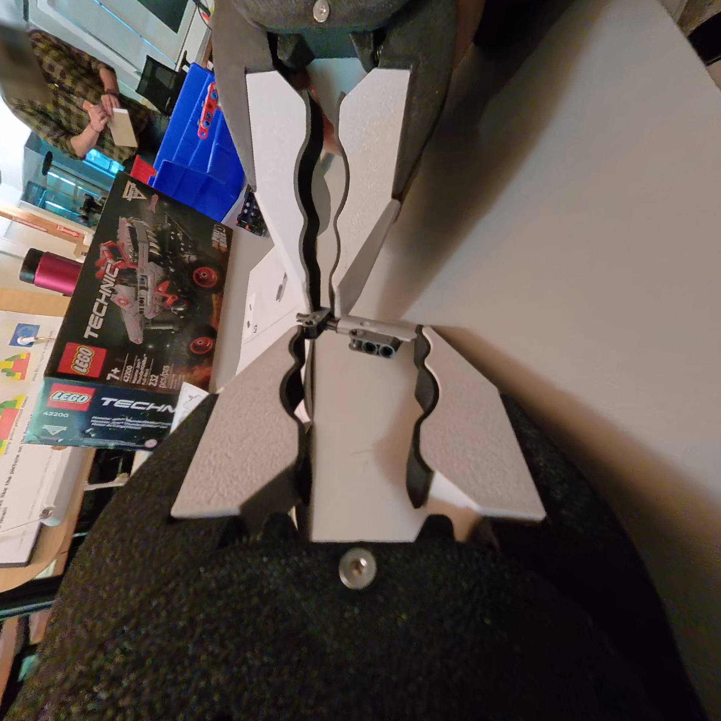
Distance of the point at (x=109, y=372) from the lens?
A) 12 inches
B) 6 inches
=> A
Compare the depth of the light grey tube at (x=370, y=324) and the seated person at (x=78, y=97). Which is farther?
A) the light grey tube
B) the seated person
=> B
Say whether the dark grey holed connector at (x=374, y=347) sits closer to the lens than the point at (x=157, y=365) does.
A) Yes
B) No
=> A
